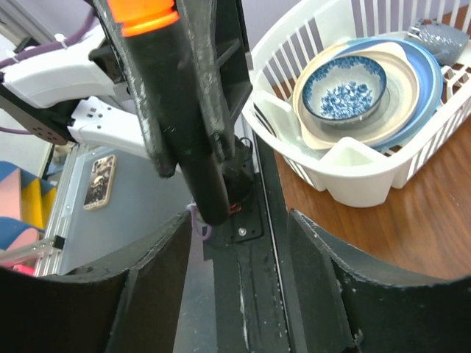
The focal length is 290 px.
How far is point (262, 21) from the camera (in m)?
0.579
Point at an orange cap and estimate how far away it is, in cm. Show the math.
Location: (141, 16)
Endpoints: (114, 18), (178, 18)
Span in pixels = 178 − 114 = 64 px
Real span ≈ 1.6 cm
Depth = focal length × real span / span in pixels = 290 × 1.6 / 64 = 7.2 cm
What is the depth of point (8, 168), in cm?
190.3
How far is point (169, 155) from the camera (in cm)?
9.7
